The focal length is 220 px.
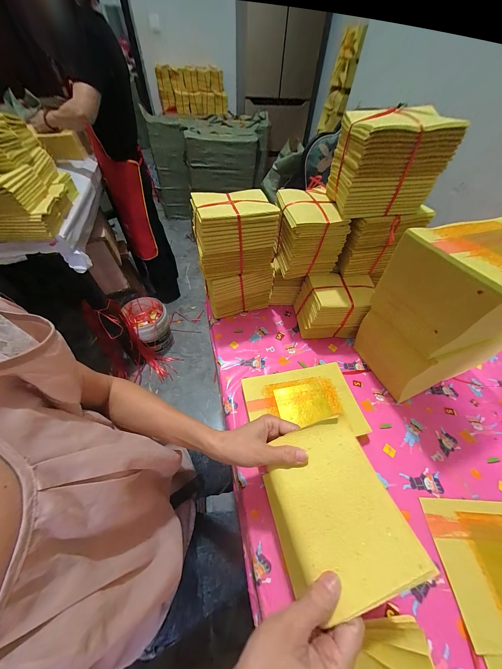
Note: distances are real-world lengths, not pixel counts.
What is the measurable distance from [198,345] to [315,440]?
1241 millimetres

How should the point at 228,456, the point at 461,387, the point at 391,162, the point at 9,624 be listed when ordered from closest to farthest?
the point at 9,624
the point at 228,456
the point at 391,162
the point at 461,387

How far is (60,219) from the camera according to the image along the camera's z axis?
2.333 ft

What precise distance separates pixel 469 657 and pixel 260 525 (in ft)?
0.974

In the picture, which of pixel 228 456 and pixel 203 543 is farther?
pixel 203 543

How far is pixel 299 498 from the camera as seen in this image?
255 millimetres

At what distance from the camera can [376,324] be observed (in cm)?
46.3

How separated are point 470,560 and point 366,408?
0.828 feet

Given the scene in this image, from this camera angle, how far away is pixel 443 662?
28.3 centimetres

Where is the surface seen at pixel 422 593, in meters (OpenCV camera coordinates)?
(0.249, 0.376, 0.318)

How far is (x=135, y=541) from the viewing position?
252 millimetres

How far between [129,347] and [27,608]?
124.0cm

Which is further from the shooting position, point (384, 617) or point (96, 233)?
point (96, 233)

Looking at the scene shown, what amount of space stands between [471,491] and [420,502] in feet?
0.341

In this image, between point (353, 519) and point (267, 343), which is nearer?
point (353, 519)

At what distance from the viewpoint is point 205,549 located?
1.486ft

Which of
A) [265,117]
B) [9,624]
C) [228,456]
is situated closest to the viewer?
[9,624]

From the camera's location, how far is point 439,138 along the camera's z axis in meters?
0.335

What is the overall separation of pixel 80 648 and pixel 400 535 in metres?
0.279

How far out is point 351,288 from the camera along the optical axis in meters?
0.512

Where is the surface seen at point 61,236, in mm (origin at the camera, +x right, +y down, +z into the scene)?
(-605, -313, 700)

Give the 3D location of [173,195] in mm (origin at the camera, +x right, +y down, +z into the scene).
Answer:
(-772, -1387, 2189)

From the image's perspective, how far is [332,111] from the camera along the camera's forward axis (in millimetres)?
1789
